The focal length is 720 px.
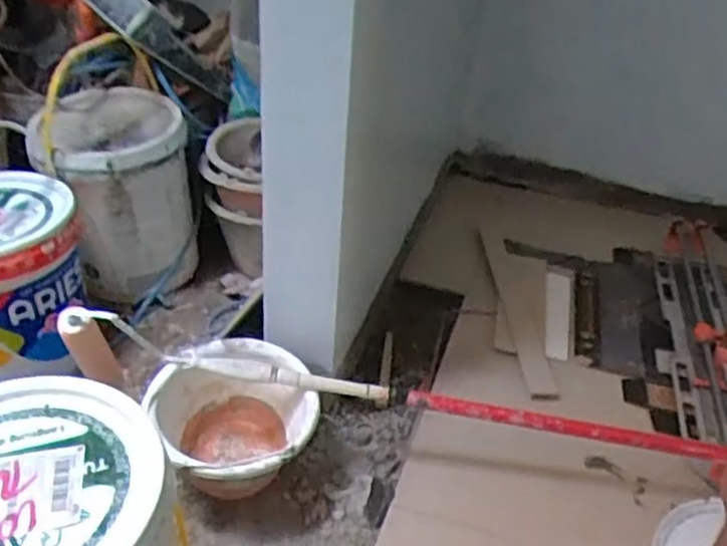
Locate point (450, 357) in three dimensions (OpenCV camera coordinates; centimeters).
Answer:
(16.2, 15.8, 134.5)

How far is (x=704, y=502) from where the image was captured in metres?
1.131

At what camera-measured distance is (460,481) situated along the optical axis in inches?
45.00

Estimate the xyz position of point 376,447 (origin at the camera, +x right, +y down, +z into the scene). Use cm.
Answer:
(2.1, 29.5, 122.0)

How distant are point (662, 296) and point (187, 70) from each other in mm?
1107

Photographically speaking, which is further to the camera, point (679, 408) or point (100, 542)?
point (679, 408)

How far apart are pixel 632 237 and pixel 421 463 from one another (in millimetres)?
872

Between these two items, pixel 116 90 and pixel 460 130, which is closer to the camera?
pixel 116 90

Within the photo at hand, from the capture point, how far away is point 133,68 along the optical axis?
1.413 m

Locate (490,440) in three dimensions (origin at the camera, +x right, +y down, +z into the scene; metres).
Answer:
(0.213, 0.280, 1.209)

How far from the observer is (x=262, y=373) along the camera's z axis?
108.4 centimetres

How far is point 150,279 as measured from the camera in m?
1.506

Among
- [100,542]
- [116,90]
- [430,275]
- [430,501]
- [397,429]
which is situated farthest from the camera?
[430,275]

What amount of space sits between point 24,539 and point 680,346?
47.96 inches

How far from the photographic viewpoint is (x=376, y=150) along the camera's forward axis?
1.834 meters

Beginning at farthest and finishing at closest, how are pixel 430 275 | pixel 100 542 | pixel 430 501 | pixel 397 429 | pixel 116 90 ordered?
pixel 430 275, pixel 116 90, pixel 397 429, pixel 430 501, pixel 100 542

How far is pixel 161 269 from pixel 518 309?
74.2 cm

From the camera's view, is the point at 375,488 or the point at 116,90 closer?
the point at 375,488

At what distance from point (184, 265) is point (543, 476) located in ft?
2.743

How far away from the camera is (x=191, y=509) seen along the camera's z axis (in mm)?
1071

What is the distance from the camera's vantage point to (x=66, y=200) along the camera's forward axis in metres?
1.229

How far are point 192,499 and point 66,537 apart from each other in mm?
411

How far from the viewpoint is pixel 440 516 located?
1.097 meters
